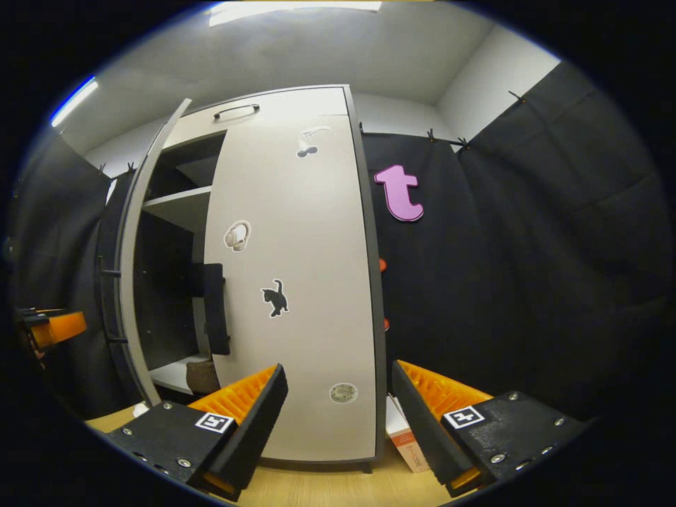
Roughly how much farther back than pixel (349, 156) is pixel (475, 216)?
around 18.1 inches

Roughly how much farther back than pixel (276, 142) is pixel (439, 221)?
around 18.3 inches

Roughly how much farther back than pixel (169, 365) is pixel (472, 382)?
around 9.7 inches

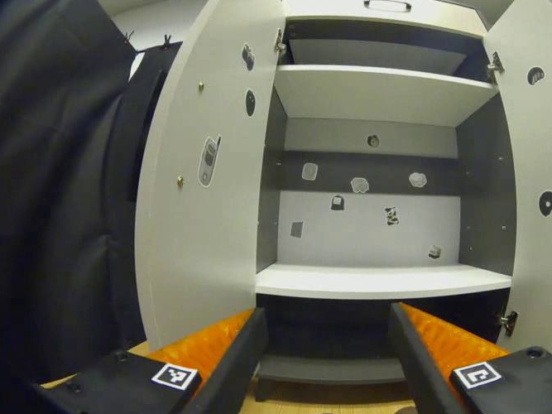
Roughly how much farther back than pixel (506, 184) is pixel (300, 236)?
around 15.0 inches

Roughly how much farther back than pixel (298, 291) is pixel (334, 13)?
around 2.7 inches

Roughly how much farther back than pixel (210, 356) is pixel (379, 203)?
around 26.2 inches

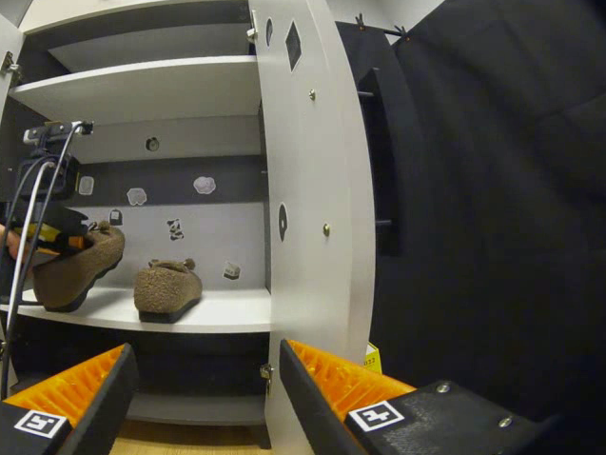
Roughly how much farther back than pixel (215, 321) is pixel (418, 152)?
around 19.6 inches

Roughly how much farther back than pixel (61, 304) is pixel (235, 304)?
around 8.9 inches

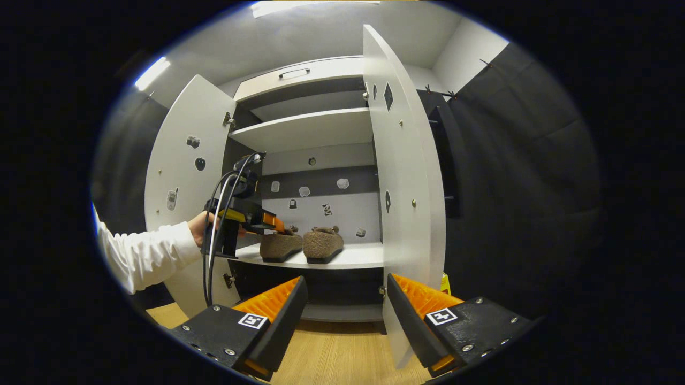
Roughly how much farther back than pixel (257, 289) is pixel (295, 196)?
around 8.3 inches

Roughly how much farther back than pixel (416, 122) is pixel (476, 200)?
around 21.9 inches

